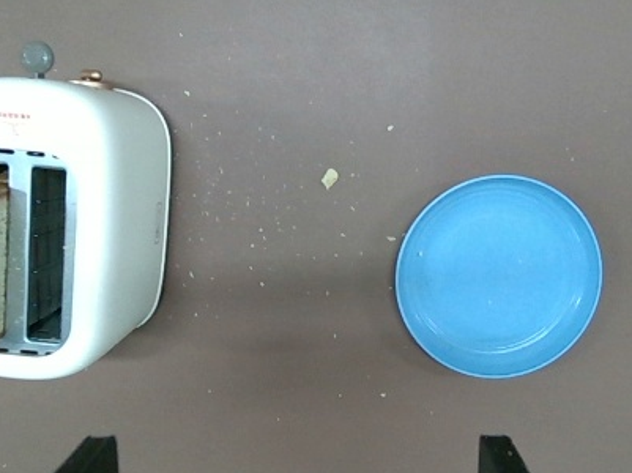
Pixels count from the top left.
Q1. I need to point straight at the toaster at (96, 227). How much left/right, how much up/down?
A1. Left by 164 millimeters, then up by 31 millimeters.

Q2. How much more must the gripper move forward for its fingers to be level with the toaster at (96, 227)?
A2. 276 millimeters.

